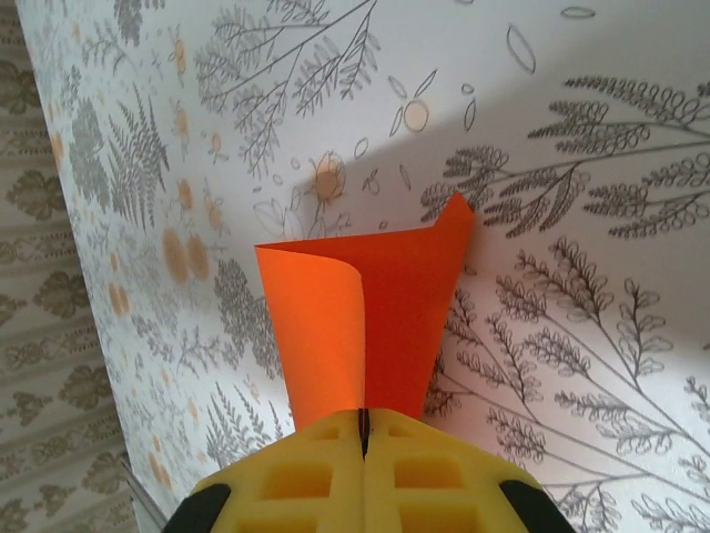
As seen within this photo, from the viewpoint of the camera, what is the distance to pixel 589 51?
0.093m

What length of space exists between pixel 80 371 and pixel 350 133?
2.147ft

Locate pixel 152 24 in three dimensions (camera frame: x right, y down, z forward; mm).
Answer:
(-120, -141, 251)

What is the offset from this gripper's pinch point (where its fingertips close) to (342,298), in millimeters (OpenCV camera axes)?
(-5, -27, 20)

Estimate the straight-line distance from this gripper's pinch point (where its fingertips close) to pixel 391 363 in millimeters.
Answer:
28

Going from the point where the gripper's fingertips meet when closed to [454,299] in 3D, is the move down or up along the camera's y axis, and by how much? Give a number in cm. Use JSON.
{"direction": "up", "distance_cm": 2.5}

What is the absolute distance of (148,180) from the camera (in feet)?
1.023

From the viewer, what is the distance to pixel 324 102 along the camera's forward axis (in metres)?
0.158

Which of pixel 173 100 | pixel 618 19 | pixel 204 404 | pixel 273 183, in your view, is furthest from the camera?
pixel 204 404

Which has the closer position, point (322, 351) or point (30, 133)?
point (322, 351)

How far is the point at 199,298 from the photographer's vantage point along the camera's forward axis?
288 millimetres

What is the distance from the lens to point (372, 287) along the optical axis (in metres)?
0.107

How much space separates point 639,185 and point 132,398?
1.821 ft

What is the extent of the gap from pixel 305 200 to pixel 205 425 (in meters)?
0.238

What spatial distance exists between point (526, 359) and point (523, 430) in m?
0.023

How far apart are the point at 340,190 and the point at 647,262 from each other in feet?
0.334

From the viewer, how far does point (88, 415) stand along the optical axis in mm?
635

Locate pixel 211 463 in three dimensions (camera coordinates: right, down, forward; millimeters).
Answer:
(-118, 158, 345)

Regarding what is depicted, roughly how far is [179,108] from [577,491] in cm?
25.9

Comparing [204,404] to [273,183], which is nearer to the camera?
[273,183]

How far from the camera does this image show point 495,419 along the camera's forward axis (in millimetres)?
133

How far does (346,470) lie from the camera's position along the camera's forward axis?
0.217 feet

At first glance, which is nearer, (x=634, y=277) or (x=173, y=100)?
(x=634, y=277)

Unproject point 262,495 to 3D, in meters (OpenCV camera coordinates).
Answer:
(-0.014, 0.033, 0.061)

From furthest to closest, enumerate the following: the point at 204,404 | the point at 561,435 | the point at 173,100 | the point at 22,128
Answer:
the point at 22,128
the point at 204,404
the point at 173,100
the point at 561,435

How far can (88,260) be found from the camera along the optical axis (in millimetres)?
526

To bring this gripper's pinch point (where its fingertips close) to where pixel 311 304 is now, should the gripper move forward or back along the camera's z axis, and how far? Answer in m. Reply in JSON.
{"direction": "forward", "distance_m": 0.036}
